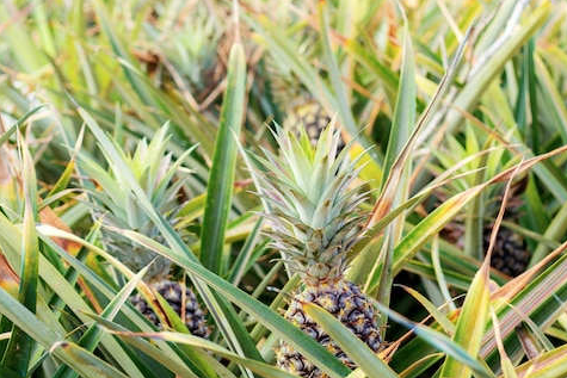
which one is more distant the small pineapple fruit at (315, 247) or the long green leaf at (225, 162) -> the long green leaf
